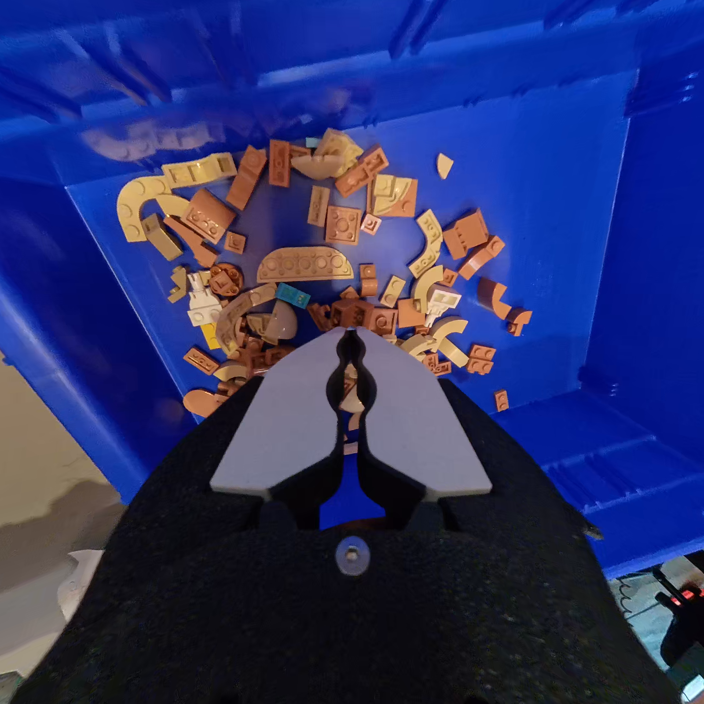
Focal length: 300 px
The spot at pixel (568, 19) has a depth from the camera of 8 cm.
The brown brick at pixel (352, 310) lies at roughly 15 cm from the camera.
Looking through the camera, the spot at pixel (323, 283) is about 16 cm away.
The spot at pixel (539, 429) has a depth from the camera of 20 cm.
